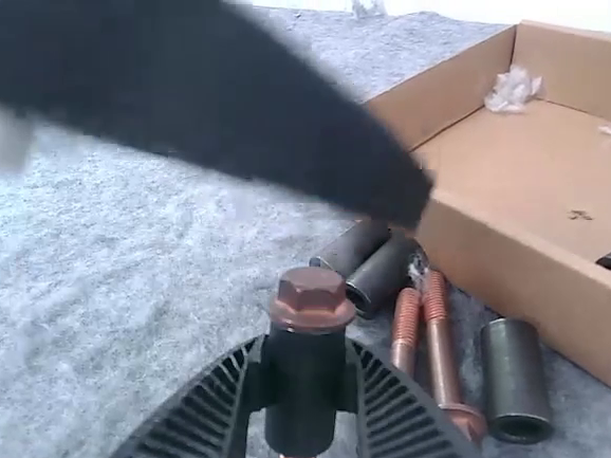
After a quarter turn clockwise of the image, which of the white scrap at (516, 87) or the copper bolt at (466, 418) lies closer to the left edge?
The copper bolt.

To slide the white scrap at (516, 87) to the horizontal centre of the photo, which way should it move, right or left?
Left.

If the photo were flipped upside down, which of the white scrap at (516, 87) or the copper bolt at (466, 418) would end up nearer the top edge?
The copper bolt.

If a torch held at the camera lights two identical objects, which ends up lit more strongly, the copper bolt at (466, 418) or the white scrap at (516, 87)?
The copper bolt.

With columns numbered from the right edge, is the column shift that would bring the white scrap at (516, 87) to the centre positive or negative?
Positive.

